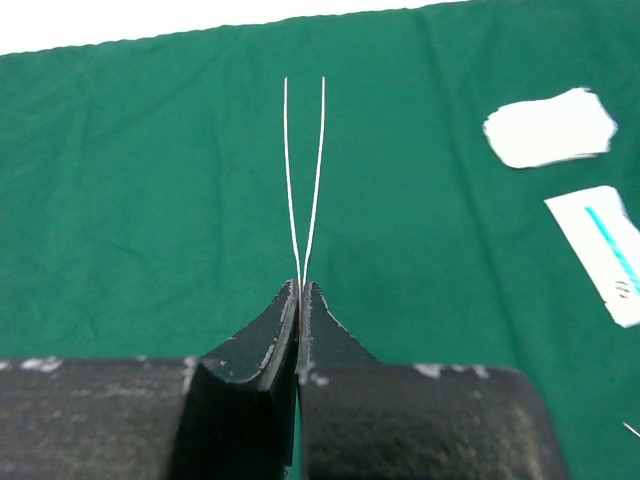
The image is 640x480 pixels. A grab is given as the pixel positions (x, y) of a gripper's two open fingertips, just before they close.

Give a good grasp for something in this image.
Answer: [[554, 93], [593, 167]]

